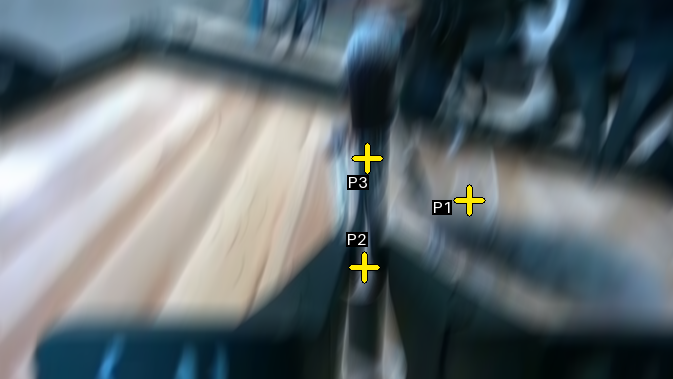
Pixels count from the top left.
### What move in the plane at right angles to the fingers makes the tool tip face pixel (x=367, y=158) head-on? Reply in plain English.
About 0.3 centimetres to the left and 3.4 centimetres up.

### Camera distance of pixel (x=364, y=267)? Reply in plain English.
Looks like 9.6 centimetres.

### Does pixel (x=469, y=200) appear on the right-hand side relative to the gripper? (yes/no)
yes

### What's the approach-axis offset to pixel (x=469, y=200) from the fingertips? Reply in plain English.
Something like 22.0 centimetres.

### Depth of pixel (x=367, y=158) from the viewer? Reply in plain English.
The camera is 8.8 centimetres from pixel (x=367, y=158).

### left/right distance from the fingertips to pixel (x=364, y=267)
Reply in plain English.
About 0.3 centimetres to the left.

